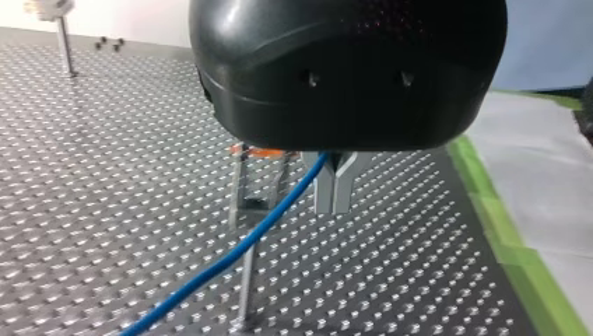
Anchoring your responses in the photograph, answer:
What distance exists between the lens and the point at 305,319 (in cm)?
34.6

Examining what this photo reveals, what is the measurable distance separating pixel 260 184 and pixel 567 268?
335 mm

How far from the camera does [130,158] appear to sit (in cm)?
48.4

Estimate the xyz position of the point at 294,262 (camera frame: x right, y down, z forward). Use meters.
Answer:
(-0.006, 0.075, 0.394)

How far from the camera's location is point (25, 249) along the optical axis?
1.189 ft

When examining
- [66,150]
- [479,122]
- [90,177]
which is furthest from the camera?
[479,122]

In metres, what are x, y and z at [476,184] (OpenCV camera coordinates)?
(0.223, 0.004, 0.543)

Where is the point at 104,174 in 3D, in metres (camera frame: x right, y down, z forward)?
(-0.210, -0.007, 0.455)

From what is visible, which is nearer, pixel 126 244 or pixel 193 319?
pixel 193 319

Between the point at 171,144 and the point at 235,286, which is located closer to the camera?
the point at 235,286

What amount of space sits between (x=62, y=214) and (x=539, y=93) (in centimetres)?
85.1

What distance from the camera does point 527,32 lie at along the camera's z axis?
91.8cm

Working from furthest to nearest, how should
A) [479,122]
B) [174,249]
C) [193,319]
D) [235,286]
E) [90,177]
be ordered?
[479,122] → [90,177] → [174,249] → [235,286] → [193,319]

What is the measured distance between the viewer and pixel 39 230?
38.2 cm

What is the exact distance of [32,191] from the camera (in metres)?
0.420

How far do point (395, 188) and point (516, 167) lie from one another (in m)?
0.206

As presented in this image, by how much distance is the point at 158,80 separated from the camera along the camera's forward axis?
2.128 ft

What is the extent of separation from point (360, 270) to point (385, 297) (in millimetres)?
36

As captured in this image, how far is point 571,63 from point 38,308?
0.988 m

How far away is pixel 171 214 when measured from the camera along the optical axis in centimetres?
42.5

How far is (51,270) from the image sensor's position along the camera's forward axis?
35.2cm

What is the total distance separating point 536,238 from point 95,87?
1.966 feet

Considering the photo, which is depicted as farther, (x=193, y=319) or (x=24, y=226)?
(x=24, y=226)
